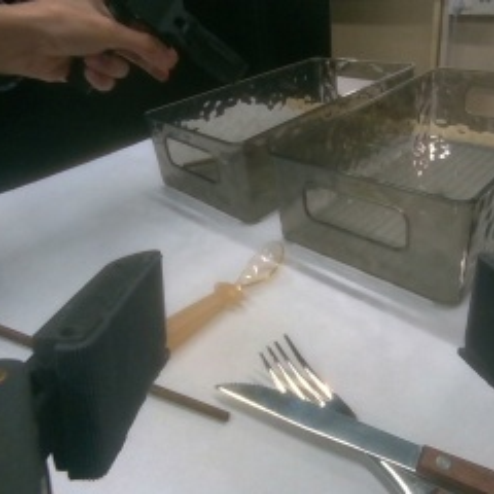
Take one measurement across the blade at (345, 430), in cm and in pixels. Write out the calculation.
Physical size ≈ 10.2 cm
Edge pixels: (226, 385), (418, 458)
Size in pixels = √((418 − 226)² + (458 − 385)²) = 205 px
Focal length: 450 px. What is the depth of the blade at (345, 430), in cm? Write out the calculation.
Depth = focal length × physical size / size in pixels = 450 × 10.2 / 205 = 22.4 cm
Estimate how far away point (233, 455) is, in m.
0.216
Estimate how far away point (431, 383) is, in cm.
23.6
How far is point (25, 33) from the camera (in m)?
0.338
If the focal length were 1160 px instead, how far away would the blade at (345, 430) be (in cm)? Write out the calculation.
Depth = focal length × physical size / size in pixels = 1160 × 10.2 / 205 = 57.7 cm
